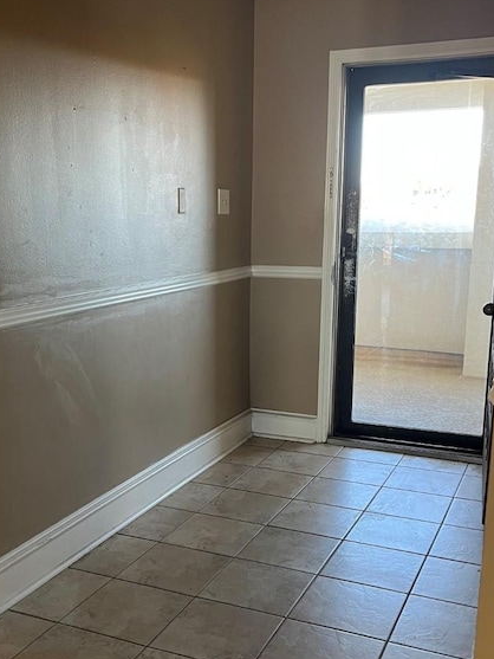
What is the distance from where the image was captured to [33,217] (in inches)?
93.0

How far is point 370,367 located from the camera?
13.3 feet

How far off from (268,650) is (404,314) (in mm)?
2271

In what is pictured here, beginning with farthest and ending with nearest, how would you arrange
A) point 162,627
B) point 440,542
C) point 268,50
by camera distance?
point 268,50 > point 440,542 > point 162,627

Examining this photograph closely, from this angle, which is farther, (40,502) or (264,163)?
(264,163)

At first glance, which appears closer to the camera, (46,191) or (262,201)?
(46,191)

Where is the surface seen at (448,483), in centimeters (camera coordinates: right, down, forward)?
(93, 71, 344)

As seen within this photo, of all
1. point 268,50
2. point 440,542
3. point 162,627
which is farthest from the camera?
point 268,50

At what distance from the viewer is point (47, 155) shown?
242 centimetres

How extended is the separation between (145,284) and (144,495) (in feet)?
2.88

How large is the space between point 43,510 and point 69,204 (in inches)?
41.1

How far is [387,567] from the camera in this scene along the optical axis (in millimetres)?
2599

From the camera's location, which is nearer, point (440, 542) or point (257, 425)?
point (440, 542)

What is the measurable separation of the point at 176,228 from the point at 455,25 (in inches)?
62.8

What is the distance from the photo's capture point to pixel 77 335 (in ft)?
8.55

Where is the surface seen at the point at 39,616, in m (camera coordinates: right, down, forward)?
(-0.65, 0.89, 2.23)

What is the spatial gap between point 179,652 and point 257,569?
22.2 inches

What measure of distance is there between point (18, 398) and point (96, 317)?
50cm

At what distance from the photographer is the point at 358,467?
3.65 meters

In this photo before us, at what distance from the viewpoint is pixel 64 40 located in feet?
8.09

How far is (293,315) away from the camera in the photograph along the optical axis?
4.04 metres

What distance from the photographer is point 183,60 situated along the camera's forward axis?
3.23m

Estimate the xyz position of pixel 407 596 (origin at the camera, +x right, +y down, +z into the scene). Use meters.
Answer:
(0.52, 0.87, 2.40)
